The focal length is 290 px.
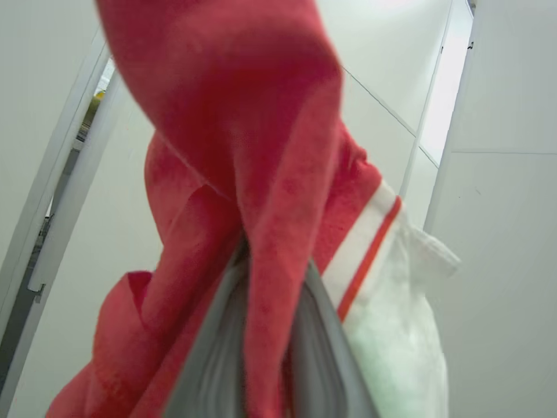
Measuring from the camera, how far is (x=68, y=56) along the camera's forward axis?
1.446ft

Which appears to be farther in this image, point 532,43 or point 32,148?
point 532,43

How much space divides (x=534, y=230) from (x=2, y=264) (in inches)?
40.78

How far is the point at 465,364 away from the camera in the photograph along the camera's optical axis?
2.109 feet

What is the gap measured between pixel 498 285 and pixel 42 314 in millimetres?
927

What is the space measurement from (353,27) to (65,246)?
807 millimetres

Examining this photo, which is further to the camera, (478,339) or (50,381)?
(478,339)

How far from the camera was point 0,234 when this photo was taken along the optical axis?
1.373 ft

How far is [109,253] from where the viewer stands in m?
0.525

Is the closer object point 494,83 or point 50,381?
point 50,381

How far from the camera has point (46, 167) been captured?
0.446 m

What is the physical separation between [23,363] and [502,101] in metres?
1.189

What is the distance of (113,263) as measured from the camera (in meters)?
0.533

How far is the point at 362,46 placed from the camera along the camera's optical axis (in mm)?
748

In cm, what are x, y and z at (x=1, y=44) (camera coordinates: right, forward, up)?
(-40.6, 38.5, 24.1)

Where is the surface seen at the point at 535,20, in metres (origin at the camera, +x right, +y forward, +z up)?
(0.671, 0.701, 0.492)

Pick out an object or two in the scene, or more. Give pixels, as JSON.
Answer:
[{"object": "red garment", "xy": [231, 115]}]

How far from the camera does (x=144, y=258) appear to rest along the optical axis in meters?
0.568
